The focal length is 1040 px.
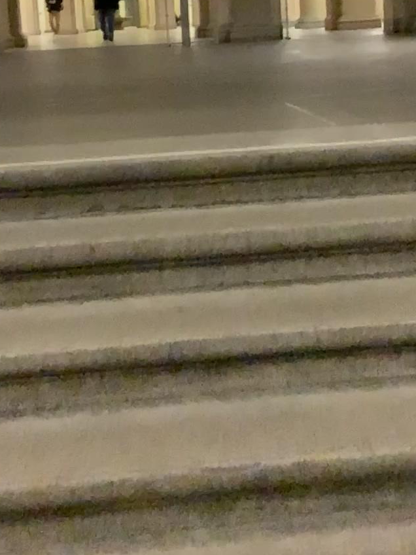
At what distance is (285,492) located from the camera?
2.08 metres

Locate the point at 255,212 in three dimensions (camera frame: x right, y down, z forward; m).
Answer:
(0.12, -0.17, 2.68)

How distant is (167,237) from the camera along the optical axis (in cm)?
261

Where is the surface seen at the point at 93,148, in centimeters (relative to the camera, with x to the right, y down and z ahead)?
(-33, -36, 295)

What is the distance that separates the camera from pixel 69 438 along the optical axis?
2.09m

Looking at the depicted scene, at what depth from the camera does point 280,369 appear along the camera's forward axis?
2283 millimetres

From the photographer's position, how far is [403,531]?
1.96 m

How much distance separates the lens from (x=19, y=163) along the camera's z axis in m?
2.83

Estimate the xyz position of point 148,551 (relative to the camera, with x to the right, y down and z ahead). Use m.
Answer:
(-0.11, 0.48, 1.94)

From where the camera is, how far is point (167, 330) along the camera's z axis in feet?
7.59

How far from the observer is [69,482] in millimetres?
2009

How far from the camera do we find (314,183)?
2.80 meters
